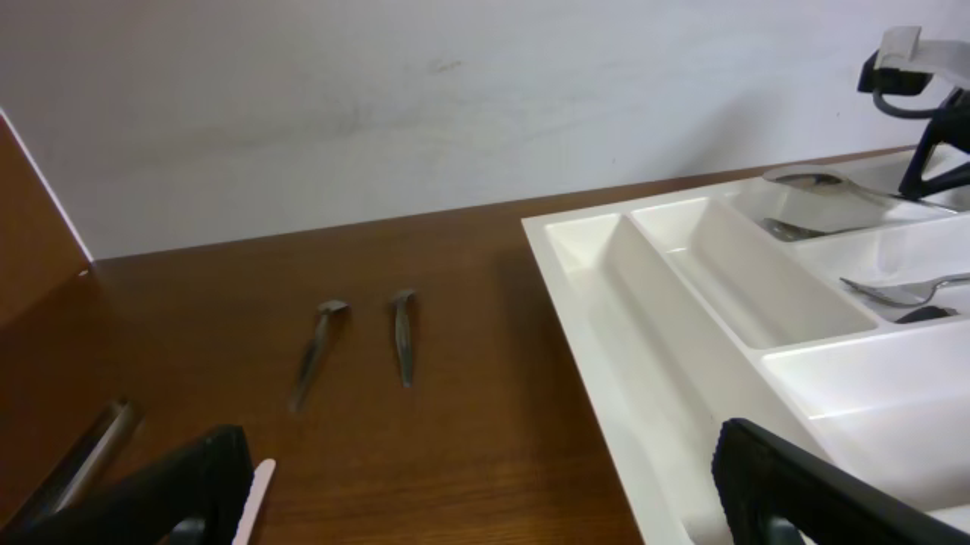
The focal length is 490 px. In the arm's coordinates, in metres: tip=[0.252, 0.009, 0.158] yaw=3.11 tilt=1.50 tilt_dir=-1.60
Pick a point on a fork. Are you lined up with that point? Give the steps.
Fork: at (904, 295)
Going straight down, the gripper lands: below the picture
Offset right in the picture ≈ 0.288 m
Offset up in the picture ≈ 0.233 m
Picture right, in the arm's axes = (cos(yaw), sin(yaw)) = (cos(3.11), sin(3.11)) = (-1.000, 0.032)
Picture up, in the arm's axes = (-sin(yaw), cos(yaw)) = (-0.032, -1.000)
Move = offset right × picture right + offset up × picture up = 0.288 × (-1.000, 0.032) + 0.233 × (-0.032, -1.000) = (-0.295, -0.224) m
Goal = tip + move = (0.252, 0.009) + (-0.295, -0.224) = (-0.043, -0.215) m
Length of the move = √((-0.295)² + (-0.224)²) = 0.370 m
Lined up (within 0.02 m)? 0.370 ≥ 0.02, so no
